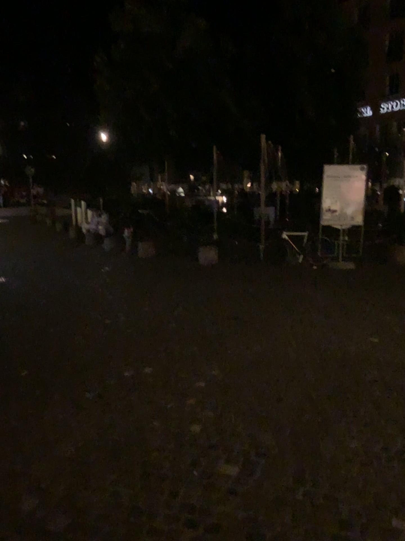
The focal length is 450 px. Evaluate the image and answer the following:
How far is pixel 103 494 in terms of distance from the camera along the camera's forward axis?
2541 mm

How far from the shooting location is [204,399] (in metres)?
3.74

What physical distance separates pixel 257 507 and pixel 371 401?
62.3 inches

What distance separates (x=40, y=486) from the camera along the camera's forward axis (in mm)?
2646

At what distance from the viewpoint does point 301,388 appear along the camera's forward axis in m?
3.85

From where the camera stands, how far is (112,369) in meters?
4.41

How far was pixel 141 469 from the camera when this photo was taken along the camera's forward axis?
2.79 m

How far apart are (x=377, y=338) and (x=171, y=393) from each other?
2.38 meters

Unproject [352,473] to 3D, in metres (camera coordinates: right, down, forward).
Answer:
(0.90, 1.25, 2.70)

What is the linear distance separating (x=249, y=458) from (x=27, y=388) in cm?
222

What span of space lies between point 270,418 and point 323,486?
822mm

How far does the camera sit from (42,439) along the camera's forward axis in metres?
3.19

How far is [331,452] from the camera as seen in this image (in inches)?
115

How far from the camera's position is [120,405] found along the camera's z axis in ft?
12.1

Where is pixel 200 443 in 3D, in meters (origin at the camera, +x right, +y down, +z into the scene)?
(-0.01, 1.21, 3.06)

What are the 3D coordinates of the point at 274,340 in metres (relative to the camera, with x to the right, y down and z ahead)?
(0.80, 0.83, 4.97)
